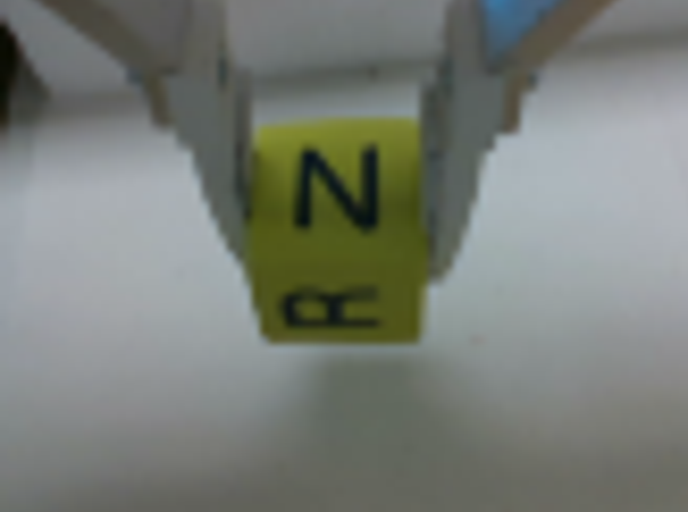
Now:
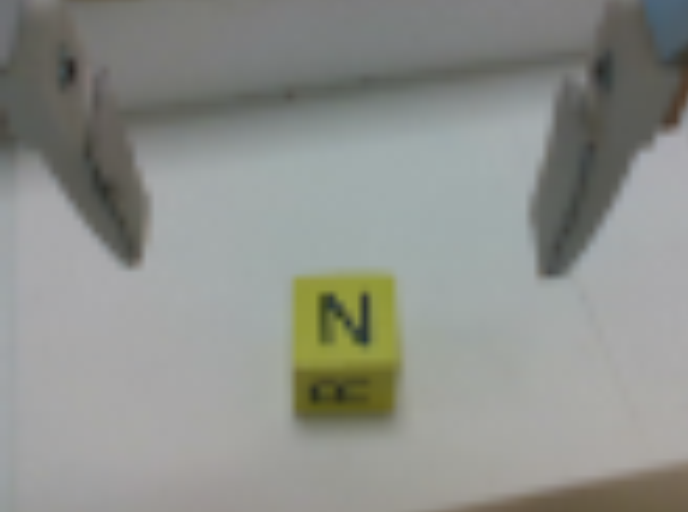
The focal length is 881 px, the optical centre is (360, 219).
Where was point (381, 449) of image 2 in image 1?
out of view
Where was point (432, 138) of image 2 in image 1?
[566, 141]
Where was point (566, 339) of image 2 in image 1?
out of view
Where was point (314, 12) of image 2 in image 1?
out of view
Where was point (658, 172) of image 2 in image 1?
out of view
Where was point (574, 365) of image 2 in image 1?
out of view
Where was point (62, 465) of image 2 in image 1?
out of view
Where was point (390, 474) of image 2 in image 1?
out of view
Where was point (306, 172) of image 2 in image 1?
hidden
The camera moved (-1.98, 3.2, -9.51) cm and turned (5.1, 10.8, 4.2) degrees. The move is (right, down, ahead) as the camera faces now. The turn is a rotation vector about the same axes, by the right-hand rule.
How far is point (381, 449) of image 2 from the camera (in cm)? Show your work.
Same point in image 1: out of view, so can't triangulate
Estimated depth ~ 29.1 cm
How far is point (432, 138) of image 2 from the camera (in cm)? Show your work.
Same point in image 1: (566, 141)
Lens distortion: small
Without the rotation = (566, 141) rotated by (-5.1, -10.8, -4.2) degrees = (393, 212)
Parallax in y = 212 - 138 = 74 px
Pixels from centre = 212 - 219 = -7 px
Depth = (focal length * move down - pixels from centre * move ahead) / parallax = (881 * 3.2 - (-7) * (-9.51)) / 74 = (2819.2 - 66.57) / 74 = 2752.63 / 74 = 37.2 cm
